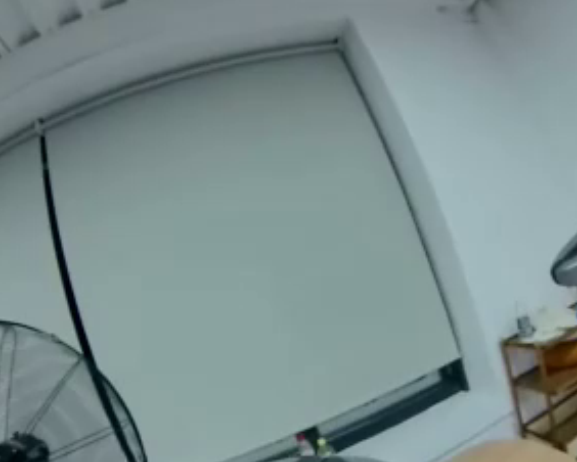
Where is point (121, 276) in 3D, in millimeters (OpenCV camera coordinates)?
(-756, 182, 1318)

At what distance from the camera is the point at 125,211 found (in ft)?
4.599

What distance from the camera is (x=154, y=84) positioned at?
5.236 feet

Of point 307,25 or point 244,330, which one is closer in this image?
point 244,330

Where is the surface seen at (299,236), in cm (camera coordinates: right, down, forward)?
(5.2, 2.2, 146.2)

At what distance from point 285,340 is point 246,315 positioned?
20.7 cm

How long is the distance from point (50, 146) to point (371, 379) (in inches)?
79.51

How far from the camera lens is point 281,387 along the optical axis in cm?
125.9

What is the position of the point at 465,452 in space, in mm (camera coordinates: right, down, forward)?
(644, 776, 821)

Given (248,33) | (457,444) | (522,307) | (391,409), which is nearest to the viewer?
(457,444)

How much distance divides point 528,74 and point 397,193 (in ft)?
4.050

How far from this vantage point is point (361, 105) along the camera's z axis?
1.717 m

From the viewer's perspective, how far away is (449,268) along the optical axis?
140.8cm

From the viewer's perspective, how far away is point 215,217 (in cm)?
144.1

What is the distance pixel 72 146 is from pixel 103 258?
2.092ft

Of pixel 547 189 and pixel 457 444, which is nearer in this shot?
pixel 457 444

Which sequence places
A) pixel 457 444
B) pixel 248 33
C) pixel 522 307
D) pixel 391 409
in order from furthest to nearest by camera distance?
pixel 248 33, pixel 391 409, pixel 522 307, pixel 457 444

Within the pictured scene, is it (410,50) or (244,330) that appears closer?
(244,330)

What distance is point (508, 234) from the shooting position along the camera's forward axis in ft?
4.574

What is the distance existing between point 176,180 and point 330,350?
42.34 inches

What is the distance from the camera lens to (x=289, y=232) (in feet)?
4.798

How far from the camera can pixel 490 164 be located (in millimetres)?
1490

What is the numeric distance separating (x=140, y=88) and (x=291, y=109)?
2.625 ft
